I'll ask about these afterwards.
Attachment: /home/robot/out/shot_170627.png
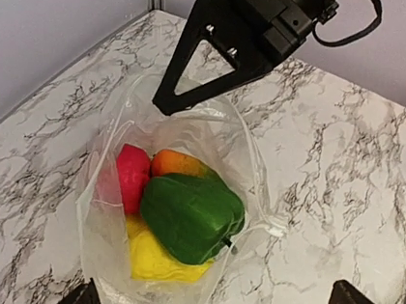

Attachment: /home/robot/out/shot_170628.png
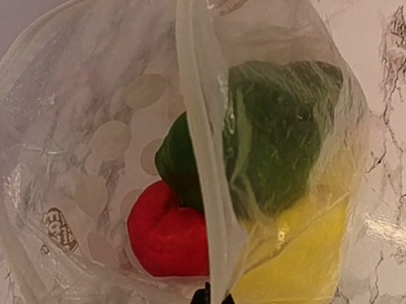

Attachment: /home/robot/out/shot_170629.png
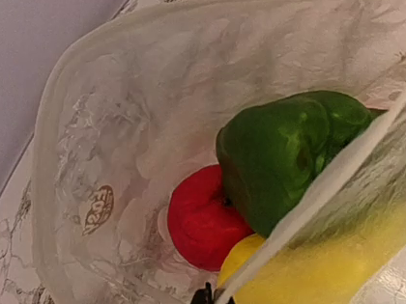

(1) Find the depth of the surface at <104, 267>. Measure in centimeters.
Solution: 37.1cm
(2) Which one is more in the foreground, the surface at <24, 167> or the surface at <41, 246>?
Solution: the surface at <41, 246>
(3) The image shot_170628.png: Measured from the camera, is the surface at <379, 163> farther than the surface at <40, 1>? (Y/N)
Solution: N
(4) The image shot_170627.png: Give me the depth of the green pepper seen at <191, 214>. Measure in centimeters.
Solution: 25.5cm
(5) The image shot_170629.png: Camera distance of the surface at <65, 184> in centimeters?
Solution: 44.4cm
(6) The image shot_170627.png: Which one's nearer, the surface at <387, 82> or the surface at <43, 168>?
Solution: the surface at <43, 168>
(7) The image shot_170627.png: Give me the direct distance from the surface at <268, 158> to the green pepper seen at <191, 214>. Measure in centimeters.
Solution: 26.6cm
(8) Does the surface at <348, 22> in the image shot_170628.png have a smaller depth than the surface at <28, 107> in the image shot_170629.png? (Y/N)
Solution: Y
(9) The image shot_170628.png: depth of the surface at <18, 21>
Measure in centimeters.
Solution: 44.9cm
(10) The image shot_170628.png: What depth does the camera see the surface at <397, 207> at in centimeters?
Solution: 24.8cm
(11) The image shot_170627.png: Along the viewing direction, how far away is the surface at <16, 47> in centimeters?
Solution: 50.6cm
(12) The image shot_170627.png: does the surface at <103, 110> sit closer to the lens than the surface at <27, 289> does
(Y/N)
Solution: N
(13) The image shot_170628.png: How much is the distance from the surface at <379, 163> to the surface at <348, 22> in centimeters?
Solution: 15.3cm
